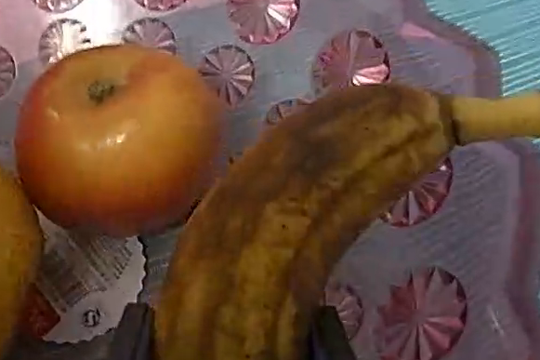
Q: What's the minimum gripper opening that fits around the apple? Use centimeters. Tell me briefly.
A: Maybe 6.3cm.
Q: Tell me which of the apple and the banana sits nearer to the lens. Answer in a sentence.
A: The banana is the nearer one.
